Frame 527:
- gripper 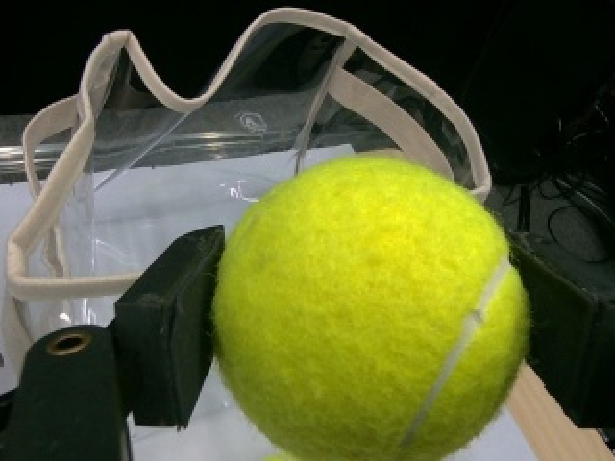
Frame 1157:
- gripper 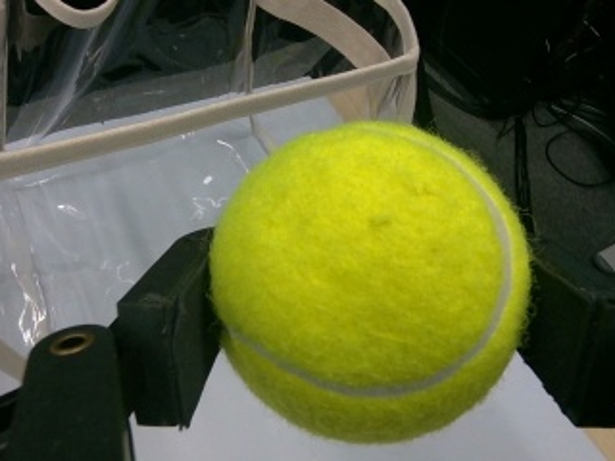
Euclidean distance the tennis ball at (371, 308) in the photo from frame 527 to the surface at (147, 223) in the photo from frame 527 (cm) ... 38.5
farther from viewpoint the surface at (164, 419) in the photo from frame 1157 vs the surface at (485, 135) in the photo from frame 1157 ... surface at (485, 135) in the photo from frame 1157
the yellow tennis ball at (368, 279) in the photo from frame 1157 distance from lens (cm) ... 6.9
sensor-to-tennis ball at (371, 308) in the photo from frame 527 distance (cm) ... 6.7
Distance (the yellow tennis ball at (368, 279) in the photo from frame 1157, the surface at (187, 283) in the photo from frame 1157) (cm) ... 3.2
